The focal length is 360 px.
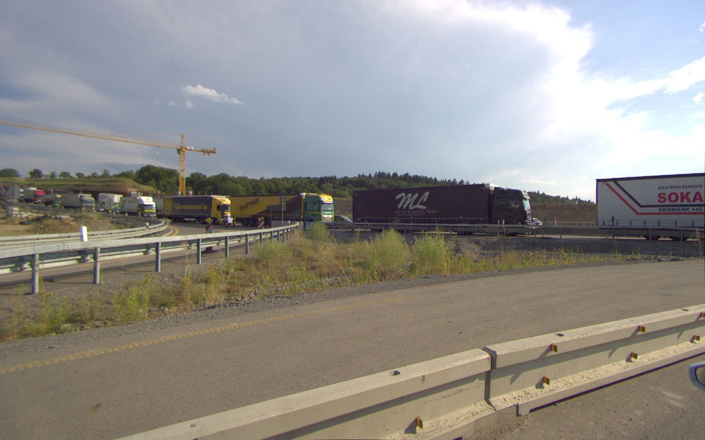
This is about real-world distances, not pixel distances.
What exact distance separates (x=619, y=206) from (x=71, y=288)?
28.9 meters

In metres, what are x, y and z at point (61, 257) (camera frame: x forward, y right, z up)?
(8.30, -6.74, -0.77)

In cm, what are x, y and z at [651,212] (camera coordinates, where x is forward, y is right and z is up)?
(2309, 1891, 64)

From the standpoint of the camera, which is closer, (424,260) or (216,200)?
(424,260)

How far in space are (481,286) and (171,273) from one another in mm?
8394

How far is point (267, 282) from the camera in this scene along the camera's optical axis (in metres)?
11.1

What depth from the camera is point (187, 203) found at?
183 ft

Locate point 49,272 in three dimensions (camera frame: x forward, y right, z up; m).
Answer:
(9.32, -7.89, -1.25)

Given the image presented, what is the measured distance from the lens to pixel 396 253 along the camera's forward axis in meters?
14.0

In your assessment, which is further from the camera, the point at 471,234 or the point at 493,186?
the point at 493,186

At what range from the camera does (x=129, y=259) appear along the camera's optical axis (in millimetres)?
12589

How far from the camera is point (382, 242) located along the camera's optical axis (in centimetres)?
1376

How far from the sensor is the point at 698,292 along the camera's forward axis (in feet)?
23.8

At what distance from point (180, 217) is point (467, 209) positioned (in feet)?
150

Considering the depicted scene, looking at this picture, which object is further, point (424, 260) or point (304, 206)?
point (304, 206)

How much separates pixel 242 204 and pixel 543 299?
4518 cm

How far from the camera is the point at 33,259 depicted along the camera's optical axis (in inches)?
259

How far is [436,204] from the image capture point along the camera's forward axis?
31739mm

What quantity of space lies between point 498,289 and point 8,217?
69.9 metres

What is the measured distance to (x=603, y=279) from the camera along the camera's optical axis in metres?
8.44

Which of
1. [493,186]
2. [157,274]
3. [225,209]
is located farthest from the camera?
[225,209]

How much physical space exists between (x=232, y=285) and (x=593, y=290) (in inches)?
352

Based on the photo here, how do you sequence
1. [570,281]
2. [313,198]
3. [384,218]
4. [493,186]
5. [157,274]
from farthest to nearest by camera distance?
[313,198] → [384,218] → [493,186] → [157,274] → [570,281]
